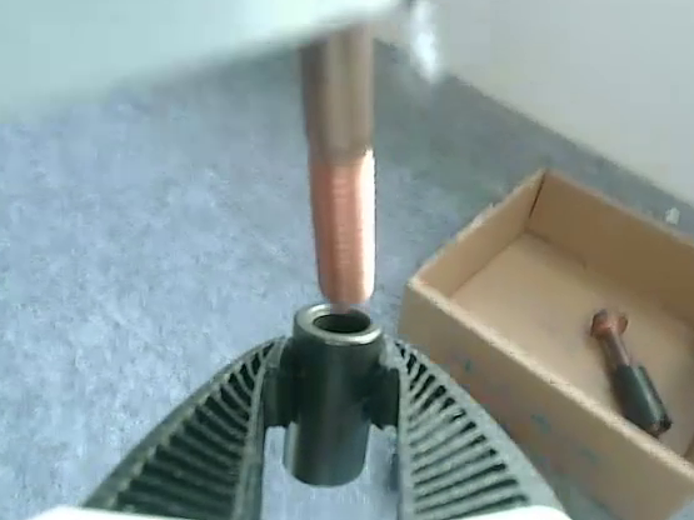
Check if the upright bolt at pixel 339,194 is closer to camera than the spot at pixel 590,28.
Yes
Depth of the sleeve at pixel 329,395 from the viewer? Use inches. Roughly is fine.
4 inches
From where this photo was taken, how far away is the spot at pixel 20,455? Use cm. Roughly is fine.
27 centimeters
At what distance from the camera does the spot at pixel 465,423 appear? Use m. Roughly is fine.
0.10 meters
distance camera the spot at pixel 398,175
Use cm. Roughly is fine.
45 centimeters
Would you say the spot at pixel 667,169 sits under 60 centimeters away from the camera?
Yes
